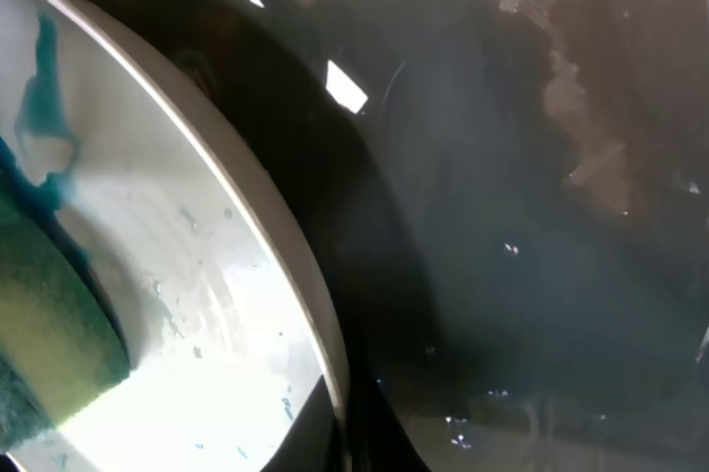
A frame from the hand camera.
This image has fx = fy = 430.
L/R of the green sponge w.r.t. gripper	left
the green sponge depth estimate	117 mm
